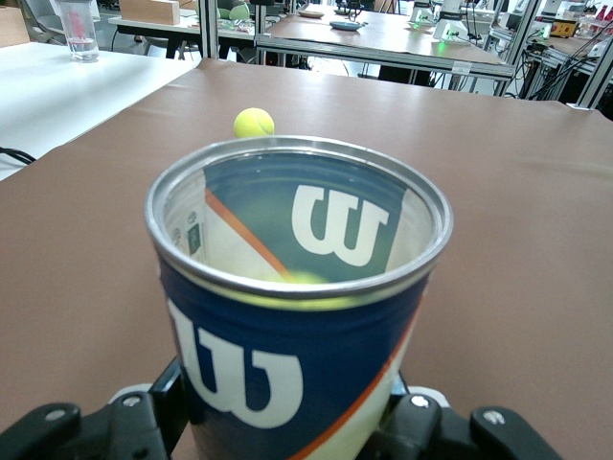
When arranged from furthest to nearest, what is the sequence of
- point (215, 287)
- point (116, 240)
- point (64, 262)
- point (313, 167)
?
point (116, 240), point (64, 262), point (313, 167), point (215, 287)

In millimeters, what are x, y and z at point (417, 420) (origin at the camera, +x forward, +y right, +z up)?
(103, 30, -52)

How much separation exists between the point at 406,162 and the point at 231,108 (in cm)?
39.2

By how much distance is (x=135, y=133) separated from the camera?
0.633 meters

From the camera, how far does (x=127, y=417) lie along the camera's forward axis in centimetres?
10.3

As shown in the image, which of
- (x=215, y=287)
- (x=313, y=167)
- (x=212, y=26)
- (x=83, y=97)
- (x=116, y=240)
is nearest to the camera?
(x=215, y=287)

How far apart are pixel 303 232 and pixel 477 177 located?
21.63 inches

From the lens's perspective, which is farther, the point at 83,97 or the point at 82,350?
the point at 83,97

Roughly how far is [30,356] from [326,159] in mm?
281

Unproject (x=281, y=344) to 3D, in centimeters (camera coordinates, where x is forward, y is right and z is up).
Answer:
(8.6, -0.7, -2.6)

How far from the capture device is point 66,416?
102 millimetres

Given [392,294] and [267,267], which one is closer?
[392,294]

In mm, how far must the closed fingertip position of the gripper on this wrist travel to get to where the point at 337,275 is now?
54

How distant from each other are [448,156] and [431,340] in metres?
0.448

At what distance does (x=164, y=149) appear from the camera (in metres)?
0.589

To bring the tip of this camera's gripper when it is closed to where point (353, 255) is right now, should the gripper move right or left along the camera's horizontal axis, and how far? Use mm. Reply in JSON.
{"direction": "right", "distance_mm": 27}

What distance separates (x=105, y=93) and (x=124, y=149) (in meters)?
0.330

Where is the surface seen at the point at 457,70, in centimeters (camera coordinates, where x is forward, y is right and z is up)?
(160.6, 64.4, 71.3)

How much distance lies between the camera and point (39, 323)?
29.9 cm

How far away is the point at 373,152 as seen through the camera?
126 mm

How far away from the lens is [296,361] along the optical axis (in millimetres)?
88

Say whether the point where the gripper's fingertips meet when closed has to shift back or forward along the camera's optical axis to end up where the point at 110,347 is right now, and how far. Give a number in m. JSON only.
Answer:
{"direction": "forward", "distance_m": 0.122}

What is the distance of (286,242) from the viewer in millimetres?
146

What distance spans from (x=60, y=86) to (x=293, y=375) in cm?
98.2

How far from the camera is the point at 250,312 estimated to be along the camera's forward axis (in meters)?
0.083

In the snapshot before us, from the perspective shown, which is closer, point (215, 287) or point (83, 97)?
point (215, 287)

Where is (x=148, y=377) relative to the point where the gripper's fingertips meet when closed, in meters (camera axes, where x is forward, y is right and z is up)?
(0.105, -0.107, -0.042)
